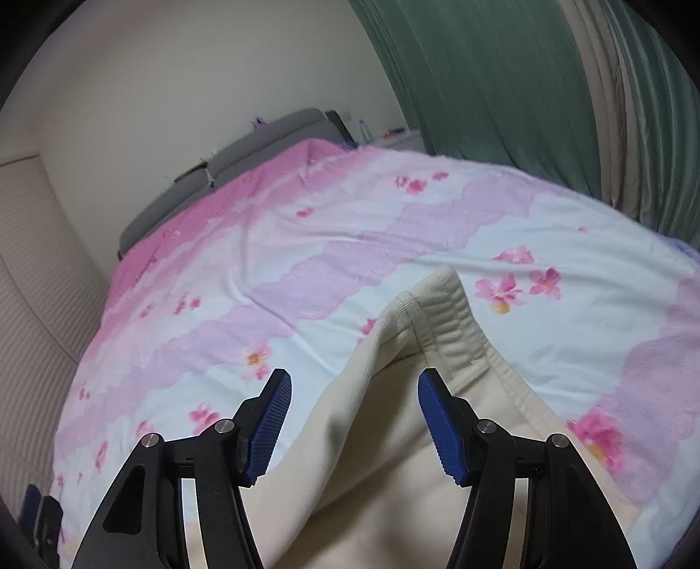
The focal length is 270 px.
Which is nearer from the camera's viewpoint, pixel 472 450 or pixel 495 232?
pixel 472 450

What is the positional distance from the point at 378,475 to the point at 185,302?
0.522m

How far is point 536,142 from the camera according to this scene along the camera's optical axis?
0.936 metres

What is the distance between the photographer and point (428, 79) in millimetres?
1224

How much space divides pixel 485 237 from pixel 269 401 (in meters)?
0.329

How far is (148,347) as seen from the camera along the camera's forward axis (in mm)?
468

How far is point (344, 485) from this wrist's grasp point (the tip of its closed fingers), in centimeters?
9.4

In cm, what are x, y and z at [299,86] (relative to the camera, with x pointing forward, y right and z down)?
(152.8, -40.6, -161.9)

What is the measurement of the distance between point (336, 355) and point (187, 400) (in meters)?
0.224

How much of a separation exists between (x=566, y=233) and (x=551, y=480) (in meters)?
0.328

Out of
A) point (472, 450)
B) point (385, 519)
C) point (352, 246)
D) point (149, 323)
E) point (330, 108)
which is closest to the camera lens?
point (472, 450)

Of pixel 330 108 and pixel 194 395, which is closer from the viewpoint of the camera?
pixel 194 395

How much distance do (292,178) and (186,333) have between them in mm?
758

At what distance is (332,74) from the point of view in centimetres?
152.5

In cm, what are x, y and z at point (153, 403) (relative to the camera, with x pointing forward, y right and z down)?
(32.2, -32.1, 16.4)

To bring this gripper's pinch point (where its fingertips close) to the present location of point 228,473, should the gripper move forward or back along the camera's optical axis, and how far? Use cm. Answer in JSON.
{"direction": "back", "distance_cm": 7.6}

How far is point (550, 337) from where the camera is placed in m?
0.202

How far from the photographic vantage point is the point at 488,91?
96.5 centimetres

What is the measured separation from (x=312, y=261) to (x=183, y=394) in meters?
0.289

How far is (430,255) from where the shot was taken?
1.111ft

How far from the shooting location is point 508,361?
0.213 meters

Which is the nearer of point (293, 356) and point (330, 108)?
point (293, 356)

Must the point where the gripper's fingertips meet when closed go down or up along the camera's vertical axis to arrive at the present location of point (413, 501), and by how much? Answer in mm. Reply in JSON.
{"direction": "down", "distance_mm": 99}

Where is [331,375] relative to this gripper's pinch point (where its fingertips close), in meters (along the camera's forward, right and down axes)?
(0.161, -0.026, 0.046)

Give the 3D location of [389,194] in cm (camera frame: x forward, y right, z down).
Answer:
(49.8, 6.9, -20.9)

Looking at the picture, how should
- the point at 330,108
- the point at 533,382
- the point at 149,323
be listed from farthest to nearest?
the point at 330,108
the point at 149,323
the point at 533,382

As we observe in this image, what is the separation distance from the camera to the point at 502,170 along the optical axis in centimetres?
43.3
